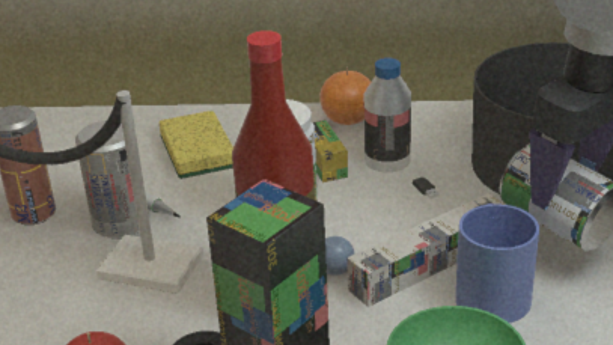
Which of the bottle at (387, 119) and the surface at (548, 154) is the camera farther from?
=> the bottle at (387, 119)
Is the surface at (390, 274) or is the sponge at (196, 143) the farther one from the camera?
=> the sponge at (196, 143)
Need depth of the box at (329, 154) from the camera. Spell it out.
=> one hundred twenty-seven centimetres
Please report the distance between the lens and the surface at (479, 174). Spell it out.
=> one hundred twenty-seven centimetres
